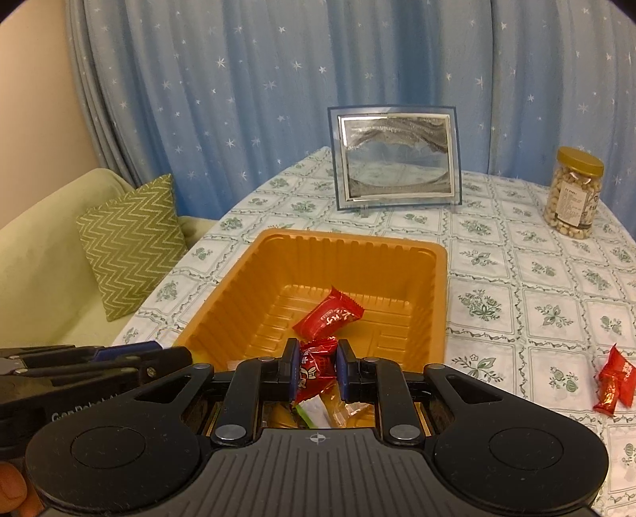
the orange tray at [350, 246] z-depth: 32 centimetres
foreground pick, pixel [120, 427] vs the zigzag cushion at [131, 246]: Pixel [120, 427]
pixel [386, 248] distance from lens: 30 centimetres
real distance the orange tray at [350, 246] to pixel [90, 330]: 100 centimetres
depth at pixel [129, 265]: 78 centimetres
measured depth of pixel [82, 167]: 98 centimetres
